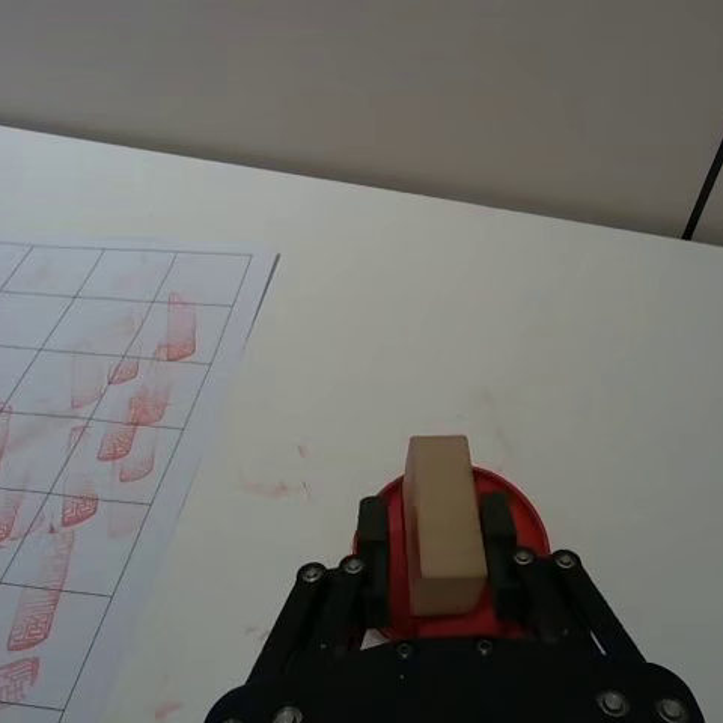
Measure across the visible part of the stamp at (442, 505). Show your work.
Actual size ≈ 4.8 cm
Edge pixels: (438, 436), (450, 615)
Apparent size = √((450 − 438)² + (615 − 436)²) = 179 px
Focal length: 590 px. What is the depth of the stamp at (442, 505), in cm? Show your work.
Distance from the camera = focal length × actual size ÷ apparent size = 590 × 4.8 ÷ 179 = 15.8 cm
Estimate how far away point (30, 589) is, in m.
0.19
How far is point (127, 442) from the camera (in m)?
0.23
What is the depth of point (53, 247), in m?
0.29
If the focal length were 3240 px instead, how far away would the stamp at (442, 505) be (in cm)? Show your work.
Distance from the camera = focal length × actual size ÷ apparent size = 3240 × 4.8 ÷ 179 = 86.9 cm
